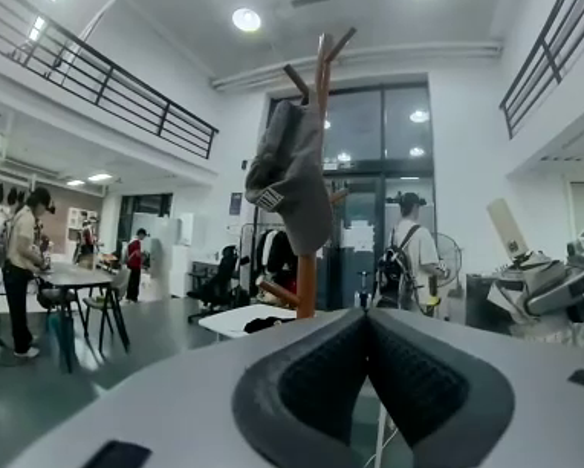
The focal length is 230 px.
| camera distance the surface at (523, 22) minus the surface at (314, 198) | 94 cm |
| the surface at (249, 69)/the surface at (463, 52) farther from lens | the surface at (249, 69) |
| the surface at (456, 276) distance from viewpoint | 272 cm |
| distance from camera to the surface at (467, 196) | 274 cm |
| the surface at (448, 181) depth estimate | 288 cm |
